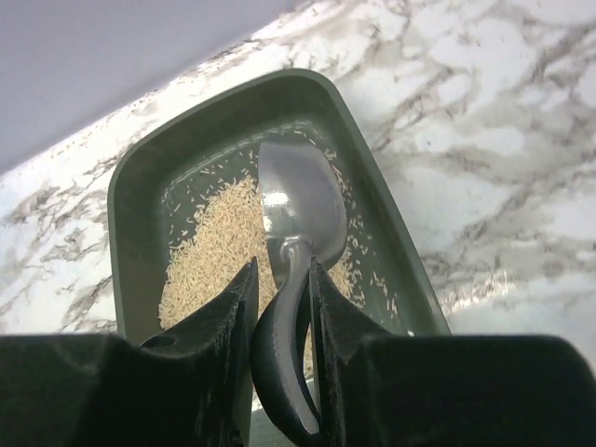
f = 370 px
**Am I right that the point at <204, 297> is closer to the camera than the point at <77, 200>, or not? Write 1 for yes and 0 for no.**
1

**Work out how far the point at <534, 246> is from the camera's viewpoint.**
29.8 cm

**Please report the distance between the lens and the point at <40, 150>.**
52.8 cm

